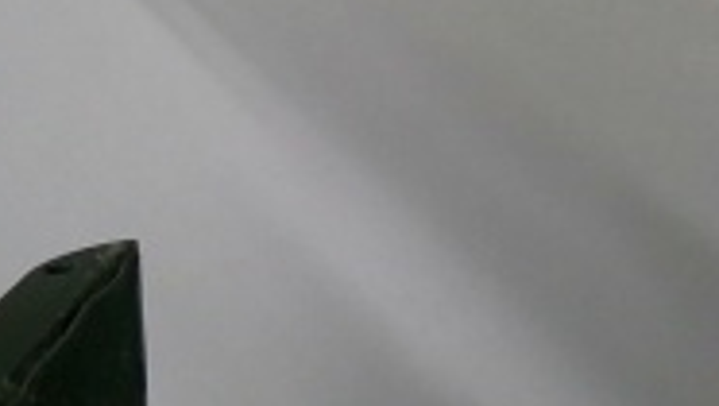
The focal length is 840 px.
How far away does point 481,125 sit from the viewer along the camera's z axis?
0.181 meters

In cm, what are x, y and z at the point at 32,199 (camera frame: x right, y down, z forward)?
(-7.4, -0.1, 19.1)

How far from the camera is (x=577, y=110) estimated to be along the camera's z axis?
0.179 m

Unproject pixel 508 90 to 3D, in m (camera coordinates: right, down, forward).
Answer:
(0.032, -0.024, 0.184)

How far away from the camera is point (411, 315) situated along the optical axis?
0.537 ft

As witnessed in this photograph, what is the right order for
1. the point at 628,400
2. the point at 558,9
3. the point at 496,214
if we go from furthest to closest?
1. the point at 558,9
2. the point at 496,214
3. the point at 628,400

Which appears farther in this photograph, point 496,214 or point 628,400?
point 496,214

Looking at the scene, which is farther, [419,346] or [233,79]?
[233,79]

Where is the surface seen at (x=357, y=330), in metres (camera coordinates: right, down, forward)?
(0.000, 0.025, 0.164)

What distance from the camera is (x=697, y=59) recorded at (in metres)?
0.180

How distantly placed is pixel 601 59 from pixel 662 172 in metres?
0.030

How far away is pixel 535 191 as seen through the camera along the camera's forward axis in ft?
0.564

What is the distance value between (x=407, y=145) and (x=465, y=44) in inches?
1.13

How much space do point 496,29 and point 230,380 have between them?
0.097 metres

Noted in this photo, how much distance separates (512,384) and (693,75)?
78 mm

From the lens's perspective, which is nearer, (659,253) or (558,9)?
(659,253)

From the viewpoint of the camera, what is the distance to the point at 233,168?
0.186 meters

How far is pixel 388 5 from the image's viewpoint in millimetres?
199

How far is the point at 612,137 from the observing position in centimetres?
17.5

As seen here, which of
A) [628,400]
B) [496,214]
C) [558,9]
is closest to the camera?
[628,400]

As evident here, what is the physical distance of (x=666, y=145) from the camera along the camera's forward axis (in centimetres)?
17.2

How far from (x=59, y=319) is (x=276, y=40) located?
13.1cm

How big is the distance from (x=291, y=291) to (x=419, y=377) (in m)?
0.031
